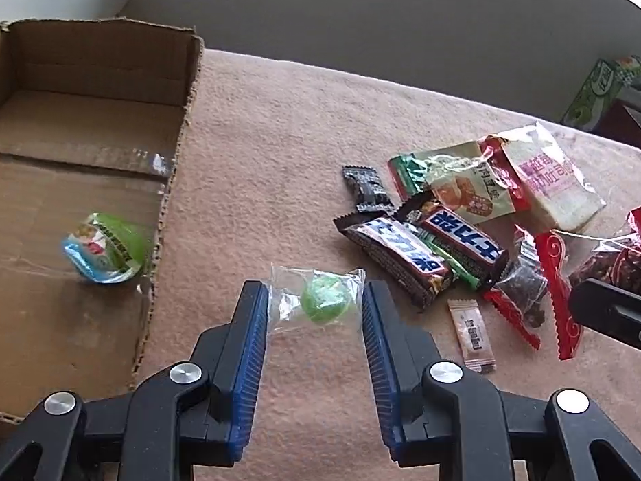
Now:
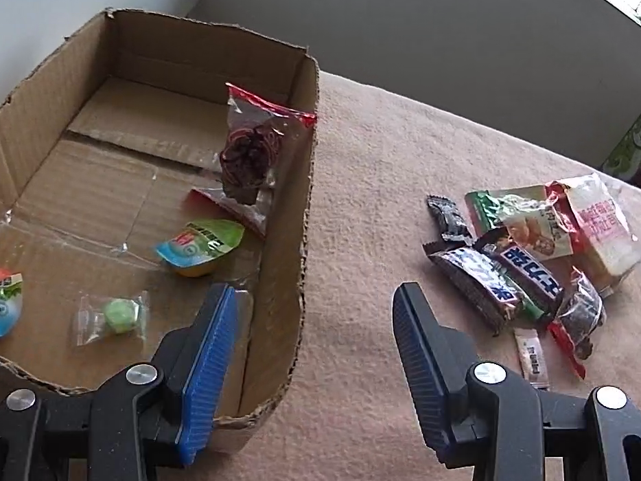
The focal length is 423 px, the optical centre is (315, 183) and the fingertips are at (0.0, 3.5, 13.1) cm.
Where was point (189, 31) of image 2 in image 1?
[80, 31]
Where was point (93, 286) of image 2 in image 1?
out of view
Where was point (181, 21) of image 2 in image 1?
[72, 22]
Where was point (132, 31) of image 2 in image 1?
[30, 41]
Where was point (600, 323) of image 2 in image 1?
[550, 285]
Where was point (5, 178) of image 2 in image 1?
out of view
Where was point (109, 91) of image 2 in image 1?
[15, 103]
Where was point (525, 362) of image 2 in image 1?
[463, 337]
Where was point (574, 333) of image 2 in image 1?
[520, 300]
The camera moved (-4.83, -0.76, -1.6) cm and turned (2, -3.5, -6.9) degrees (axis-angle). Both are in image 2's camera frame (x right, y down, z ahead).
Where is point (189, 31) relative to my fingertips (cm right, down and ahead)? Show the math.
Match in image 1: (80, 31)
Lens distortion: too large to triangulate
Depth by eye ≈ 29.1 cm
Right of the camera ≈ -9.4 cm
Down from the camera ≈ -11.3 cm
Offset = (right, down, depth) - fingertips = (-9.4, -11.3, 29.1) - (0.0, 3.5, 13.1) = (-9.4, -14.8, 16.0) cm
Would the fingertips close on that exact spot? no
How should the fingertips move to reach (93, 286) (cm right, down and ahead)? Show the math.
Match in image 1: out of view, so can't triangulate
Depth by eye ≈ 18.8 cm
Right of the camera ≈ -11.2 cm
Down from the camera ≈ 5.2 cm
Offset = (right, down, depth) - fingertips = (-11.2, 5.2, 18.8) - (0.0, 3.5, 13.1) = (-11.2, 1.7, 5.7) cm
Would the fingertips close on that exact spot? no
